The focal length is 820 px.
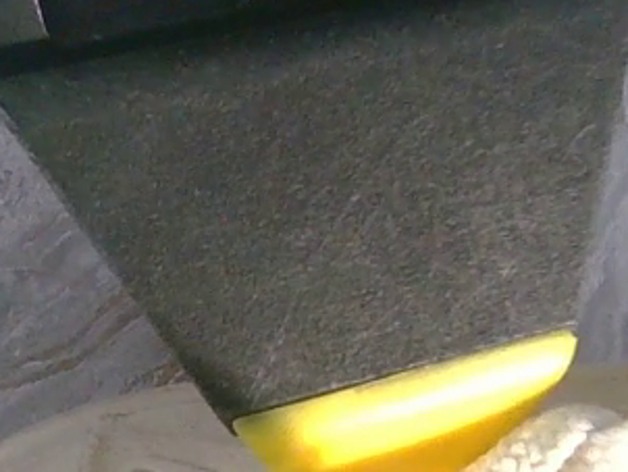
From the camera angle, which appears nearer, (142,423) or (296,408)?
(296,408)

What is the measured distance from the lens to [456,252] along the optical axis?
0.08m

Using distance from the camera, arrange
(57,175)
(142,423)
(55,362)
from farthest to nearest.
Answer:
1. (55,362)
2. (142,423)
3. (57,175)

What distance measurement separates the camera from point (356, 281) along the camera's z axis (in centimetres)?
7.5

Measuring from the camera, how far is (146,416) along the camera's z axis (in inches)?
6.09

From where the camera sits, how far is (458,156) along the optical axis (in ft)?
0.24

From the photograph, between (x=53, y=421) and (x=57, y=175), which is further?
(x=53, y=421)

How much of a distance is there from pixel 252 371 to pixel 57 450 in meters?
0.10

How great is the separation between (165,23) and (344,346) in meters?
0.03

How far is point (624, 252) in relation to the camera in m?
0.19

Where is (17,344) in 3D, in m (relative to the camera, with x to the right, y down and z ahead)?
(-0.087, 0.032, 0.234)

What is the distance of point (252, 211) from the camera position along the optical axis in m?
0.07

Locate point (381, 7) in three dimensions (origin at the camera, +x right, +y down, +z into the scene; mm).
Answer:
(6, -20, 73)

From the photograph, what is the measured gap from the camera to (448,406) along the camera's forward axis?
0.08m

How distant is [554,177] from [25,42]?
4.8 cm

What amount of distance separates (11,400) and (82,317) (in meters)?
0.03

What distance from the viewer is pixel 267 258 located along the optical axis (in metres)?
0.07
